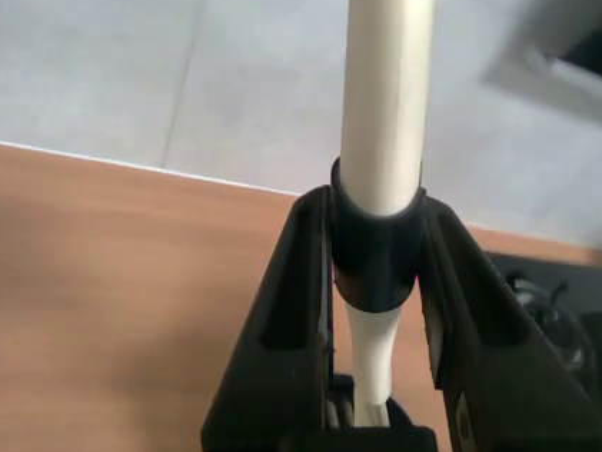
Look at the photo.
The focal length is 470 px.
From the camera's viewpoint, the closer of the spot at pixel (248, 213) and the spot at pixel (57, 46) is the spot at pixel (57, 46).
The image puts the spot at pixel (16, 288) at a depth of 529 millimetres.
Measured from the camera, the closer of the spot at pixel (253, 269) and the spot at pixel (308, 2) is the spot at pixel (308, 2).
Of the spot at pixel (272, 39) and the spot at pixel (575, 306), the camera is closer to the spot at pixel (272, 39).
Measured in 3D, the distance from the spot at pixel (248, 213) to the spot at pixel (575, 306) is 589 millimetres.
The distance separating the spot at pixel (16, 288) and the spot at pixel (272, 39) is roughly 421 millimetres.
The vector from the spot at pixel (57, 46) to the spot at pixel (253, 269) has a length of 371 millimetres.
